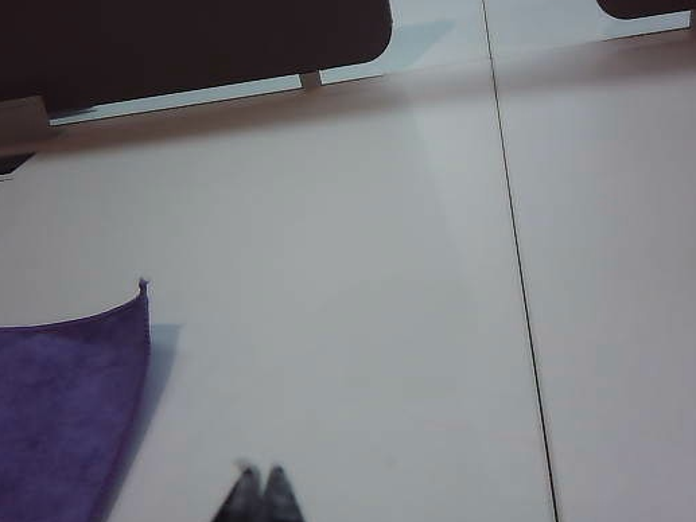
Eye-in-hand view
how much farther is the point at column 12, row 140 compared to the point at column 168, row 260 Roughly 0.301 meters
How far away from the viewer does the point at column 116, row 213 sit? Roughly 0.524 meters
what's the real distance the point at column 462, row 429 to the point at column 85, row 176 Roughly 0.492 meters
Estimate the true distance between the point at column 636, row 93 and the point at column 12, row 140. Roughly 0.692 meters
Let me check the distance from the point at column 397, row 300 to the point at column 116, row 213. Roughly 0.294 meters
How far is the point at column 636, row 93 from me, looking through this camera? Roughly 0.517 meters
